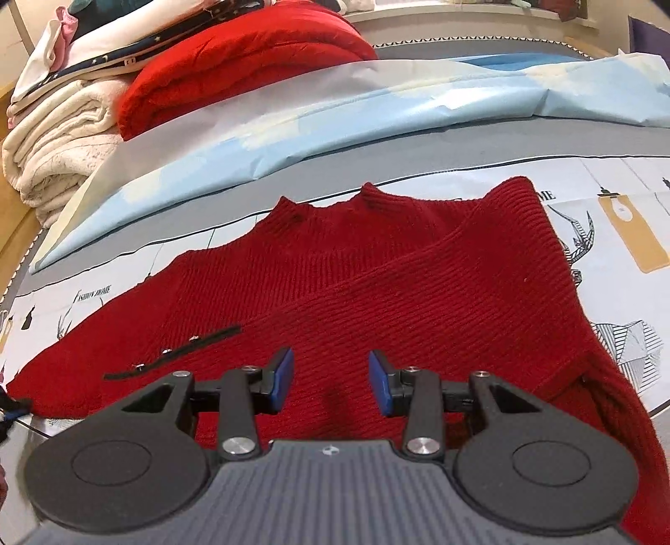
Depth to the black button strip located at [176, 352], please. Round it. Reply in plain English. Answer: It's 11 in away.
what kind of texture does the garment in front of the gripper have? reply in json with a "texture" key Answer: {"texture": "ribbed knit"}
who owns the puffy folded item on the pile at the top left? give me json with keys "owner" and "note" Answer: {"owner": null, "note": "can't tell who owns it from a photo"}
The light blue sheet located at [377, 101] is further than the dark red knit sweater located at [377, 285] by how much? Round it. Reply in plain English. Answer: The light blue sheet located at [377, 101] is 9 in farther back.
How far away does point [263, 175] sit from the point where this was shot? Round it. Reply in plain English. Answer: Point [263, 175] sits about 19 in away.
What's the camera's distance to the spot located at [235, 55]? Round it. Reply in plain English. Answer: 18 in, roughly.
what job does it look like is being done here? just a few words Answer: folding laundry
